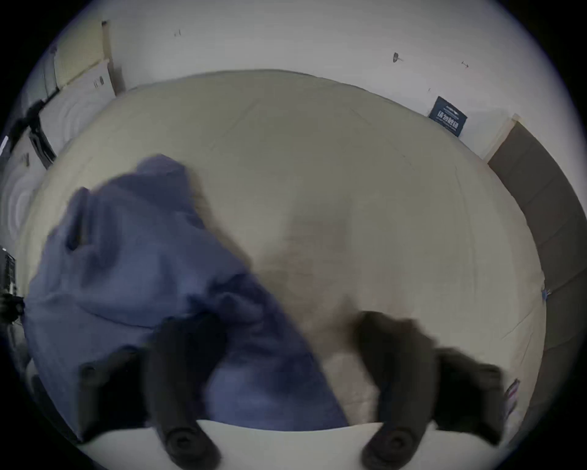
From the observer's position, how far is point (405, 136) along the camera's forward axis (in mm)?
271

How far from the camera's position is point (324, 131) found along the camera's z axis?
8.89 inches

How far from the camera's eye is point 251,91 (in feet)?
1.079

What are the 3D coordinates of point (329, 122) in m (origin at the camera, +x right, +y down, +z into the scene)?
(0.059, -0.189, 0.247)

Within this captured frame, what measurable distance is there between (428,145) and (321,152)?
0.293 metres

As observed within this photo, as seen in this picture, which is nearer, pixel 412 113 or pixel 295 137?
pixel 295 137

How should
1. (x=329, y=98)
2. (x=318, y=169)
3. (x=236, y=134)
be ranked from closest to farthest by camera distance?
(x=318, y=169), (x=236, y=134), (x=329, y=98)

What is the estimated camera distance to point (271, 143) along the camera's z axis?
0.651ft

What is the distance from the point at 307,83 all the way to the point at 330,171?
494 mm

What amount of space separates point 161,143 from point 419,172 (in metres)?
0.398

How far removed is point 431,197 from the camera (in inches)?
7.32

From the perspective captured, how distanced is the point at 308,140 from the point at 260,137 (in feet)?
0.208

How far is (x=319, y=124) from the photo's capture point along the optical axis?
0.778 ft

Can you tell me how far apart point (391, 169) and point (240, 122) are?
0.231 meters

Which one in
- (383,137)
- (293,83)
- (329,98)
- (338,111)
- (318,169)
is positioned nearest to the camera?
(318,169)

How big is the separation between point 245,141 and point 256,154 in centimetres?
3.3

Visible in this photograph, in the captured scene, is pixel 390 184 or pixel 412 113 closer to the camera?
pixel 390 184

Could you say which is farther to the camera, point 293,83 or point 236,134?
point 293,83

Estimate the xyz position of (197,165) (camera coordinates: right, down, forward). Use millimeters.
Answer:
(-114, -82, 174)

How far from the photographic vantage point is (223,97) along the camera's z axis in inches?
11.98

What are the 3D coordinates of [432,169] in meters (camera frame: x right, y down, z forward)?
(0.233, -0.111, 0.218)

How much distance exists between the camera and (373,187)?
0.592 feet

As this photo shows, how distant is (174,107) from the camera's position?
0.288 metres
